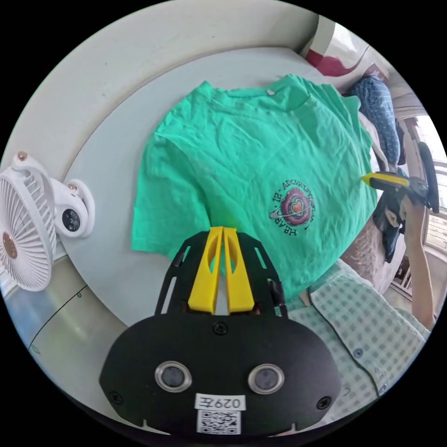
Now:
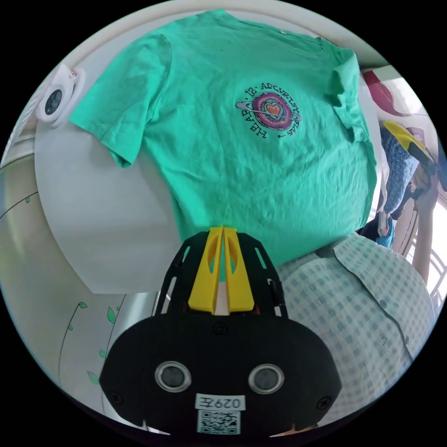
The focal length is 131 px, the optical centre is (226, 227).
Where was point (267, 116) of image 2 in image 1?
[294, 216]
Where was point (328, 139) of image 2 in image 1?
[336, 202]
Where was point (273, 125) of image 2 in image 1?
[299, 222]
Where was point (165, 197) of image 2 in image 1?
hidden
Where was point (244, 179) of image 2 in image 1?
[286, 269]
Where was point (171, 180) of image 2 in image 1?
hidden
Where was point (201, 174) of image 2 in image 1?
hidden
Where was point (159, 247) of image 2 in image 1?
hidden
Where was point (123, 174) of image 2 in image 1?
hidden
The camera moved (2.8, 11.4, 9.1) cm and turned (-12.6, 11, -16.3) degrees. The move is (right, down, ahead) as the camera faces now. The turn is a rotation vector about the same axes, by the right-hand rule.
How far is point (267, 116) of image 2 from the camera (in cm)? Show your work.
Same point in image 1: (294, 216)
Lens distortion: too large to triangulate
Depth ~ 13.4 cm
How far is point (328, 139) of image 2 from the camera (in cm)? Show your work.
Same point in image 1: (336, 202)
Lens distortion: too large to triangulate
Depth ~ 15.8 cm
